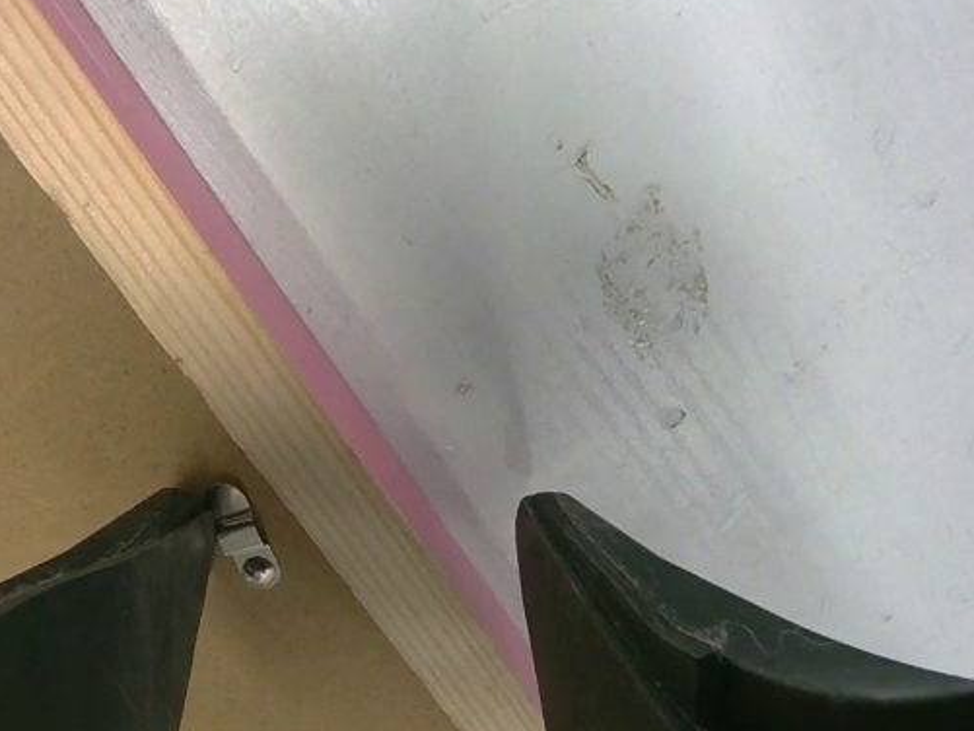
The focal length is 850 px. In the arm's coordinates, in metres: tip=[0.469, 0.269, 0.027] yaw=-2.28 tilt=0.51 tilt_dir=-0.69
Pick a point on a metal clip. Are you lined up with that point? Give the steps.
Metal clip: pixel (242, 545)
Where the gripper would land: (359, 506)
Offset right in the picture ≈ -0.021 m
Offset up in the picture ≈ -0.009 m
Picture right, in the arm's axes = (cos(yaw), sin(yaw)) = (cos(-2.28), sin(-2.28)) = (-0.651, -0.759)
Picture up, in the arm's axes = (-sin(yaw), cos(yaw)) = (0.759, -0.651)
Move = offset right · picture right + offset up · picture up = -0.021 · (-0.651, -0.759) + (-0.009) · (0.759, -0.651) = (0.007, 0.022) m
Goal = tip + move = (0.469, 0.269) + (0.007, 0.022) = (0.476, 0.291) m
Length of the move = √(0.007² + 0.022²) = 0.023 m
Lined up (within 0.02 m)? 0.023 ≥ 0.02, so no
